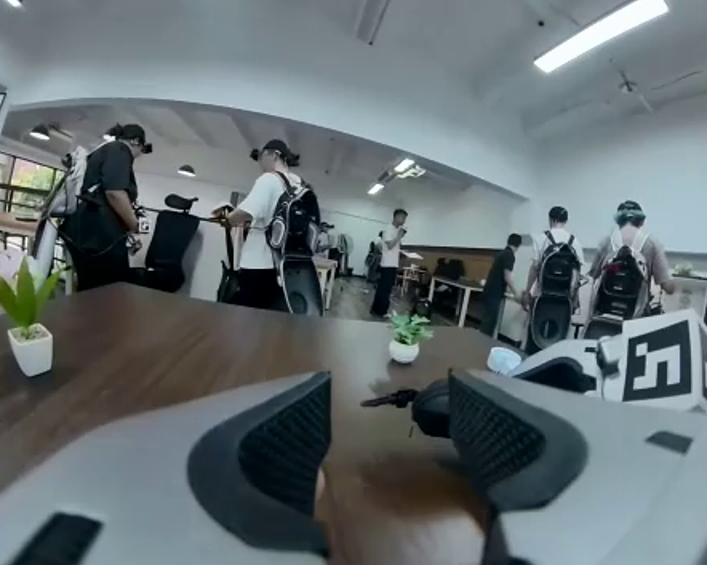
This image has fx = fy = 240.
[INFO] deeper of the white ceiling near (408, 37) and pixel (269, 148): white ceiling near (408, 37)
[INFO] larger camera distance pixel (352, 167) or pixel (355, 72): pixel (352, 167)
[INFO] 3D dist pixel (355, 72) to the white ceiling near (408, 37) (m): 0.78
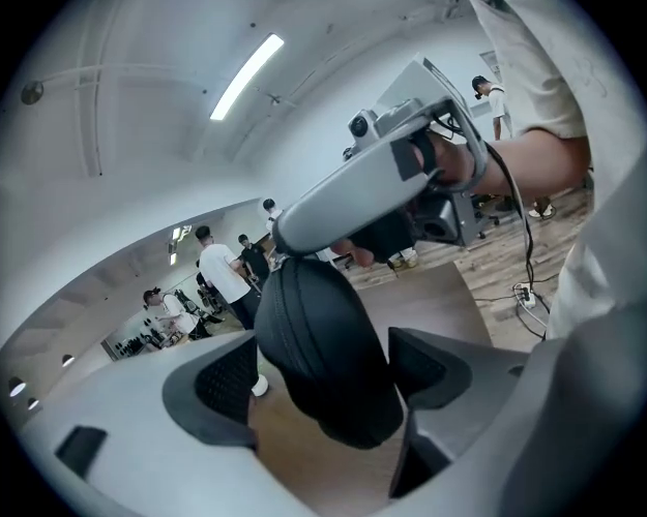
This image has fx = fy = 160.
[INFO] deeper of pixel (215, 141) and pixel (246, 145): pixel (246, 145)
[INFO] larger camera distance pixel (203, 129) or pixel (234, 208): pixel (234, 208)
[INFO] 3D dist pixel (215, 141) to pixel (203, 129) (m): 0.54
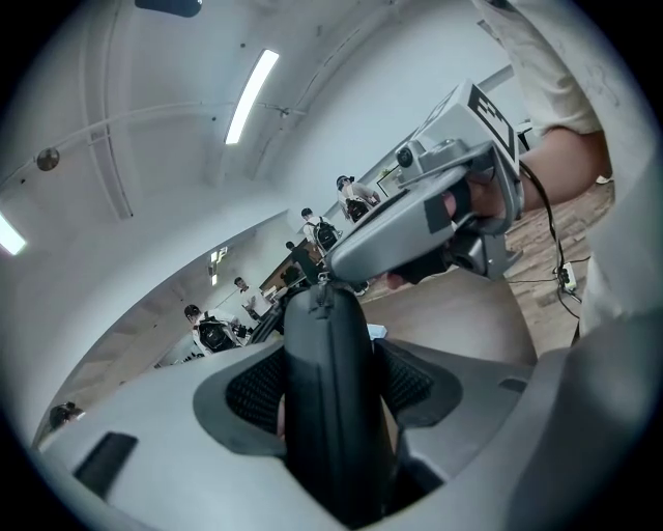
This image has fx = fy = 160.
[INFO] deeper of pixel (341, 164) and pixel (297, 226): pixel (297, 226)
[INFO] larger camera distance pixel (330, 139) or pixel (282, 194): pixel (282, 194)
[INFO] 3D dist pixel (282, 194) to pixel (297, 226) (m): 0.84
